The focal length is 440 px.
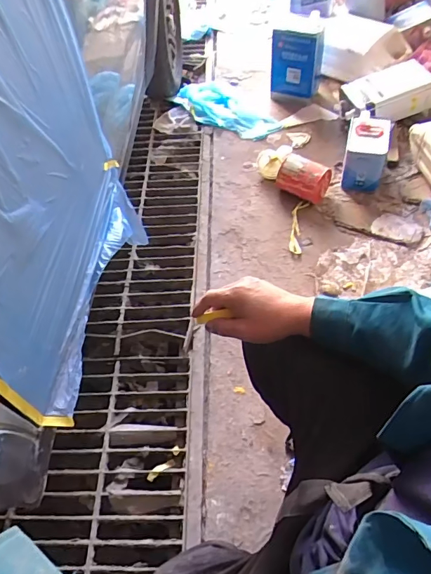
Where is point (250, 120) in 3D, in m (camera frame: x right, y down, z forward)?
(0.122, -0.586, 1.539)

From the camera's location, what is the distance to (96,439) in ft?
3.047

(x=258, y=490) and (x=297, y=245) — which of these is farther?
(x=297, y=245)

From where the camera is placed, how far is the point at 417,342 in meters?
0.501

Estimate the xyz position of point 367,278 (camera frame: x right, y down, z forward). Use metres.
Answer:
(0.401, -0.021, 1.155)

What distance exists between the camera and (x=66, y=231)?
29.27 inches

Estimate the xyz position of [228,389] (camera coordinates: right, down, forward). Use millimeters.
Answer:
(29, 230, 979)

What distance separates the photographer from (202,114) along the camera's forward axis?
1.550 metres

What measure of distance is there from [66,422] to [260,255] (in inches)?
27.08

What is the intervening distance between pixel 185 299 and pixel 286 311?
55.4 cm

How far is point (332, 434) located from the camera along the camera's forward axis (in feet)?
1.874

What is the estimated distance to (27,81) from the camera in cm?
55.9

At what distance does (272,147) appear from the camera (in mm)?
1431

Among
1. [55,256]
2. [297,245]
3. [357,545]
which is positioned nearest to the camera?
[357,545]

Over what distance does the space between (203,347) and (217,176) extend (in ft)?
2.009

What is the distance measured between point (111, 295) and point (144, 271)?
0.109 metres

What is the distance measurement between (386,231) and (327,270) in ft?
0.703

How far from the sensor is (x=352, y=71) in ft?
5.137

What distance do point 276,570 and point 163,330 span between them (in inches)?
23.69

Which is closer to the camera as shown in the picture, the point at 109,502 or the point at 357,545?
the point at 357,545

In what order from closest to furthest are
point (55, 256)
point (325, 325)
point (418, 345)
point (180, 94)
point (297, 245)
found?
1. point (418, 345)
2. point (325, 325)
3. point (55, 256)
4. point (297, 245)
5. point (180, 94)

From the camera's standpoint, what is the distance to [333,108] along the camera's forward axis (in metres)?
1.565

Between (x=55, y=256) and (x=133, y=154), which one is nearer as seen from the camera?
(x=55, y=256)
